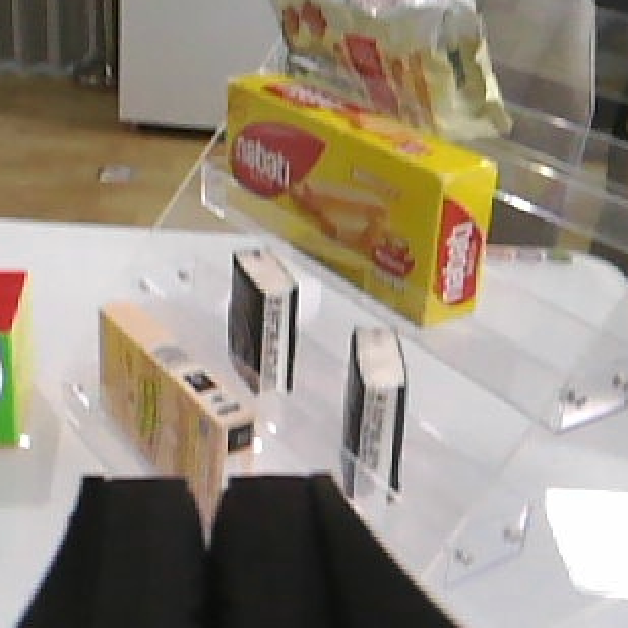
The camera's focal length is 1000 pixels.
- How far off is the small black pack seen at (263, 320) from the yellow nabati box seen at (358, 196)?
- approximately 8.6 cm
- What's the camera depth reading for the yellow nabati box?
- approximately 53.8 cm
- How much does the small black pack measure along its longest side?
- approximately 8.3 cm
- Report the depth value at the small black pack.
- approximately 55.9 cm
